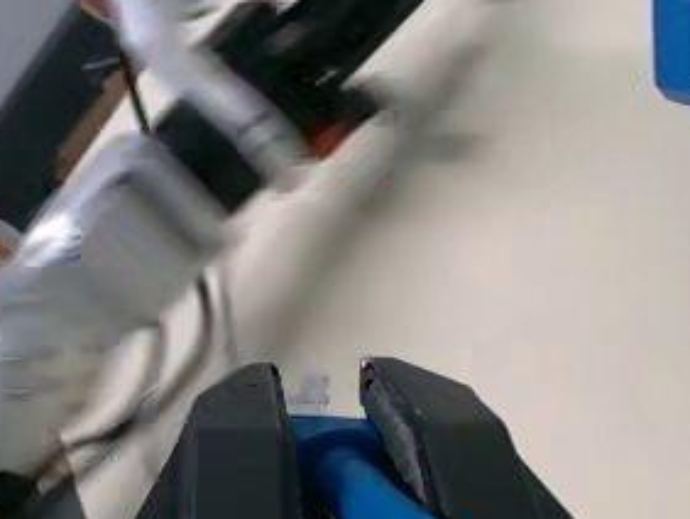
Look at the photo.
In terms of distance to the camera, which is greater: the surface at x=243, y=140 or the surface at x=461, y=444?
A. the surface at x=243, y=140 B. the surface at x=461, y=444
A.
Find the distance between the surface at x=64, y=410 and the camera.
A. 18.5 cm B. 10.1 cm C. 33.9 cm
C.
does the surface at x=512, y=473 sit closer to the lens than the surface at x=126, y=331 does
A. No B. Yes
B.
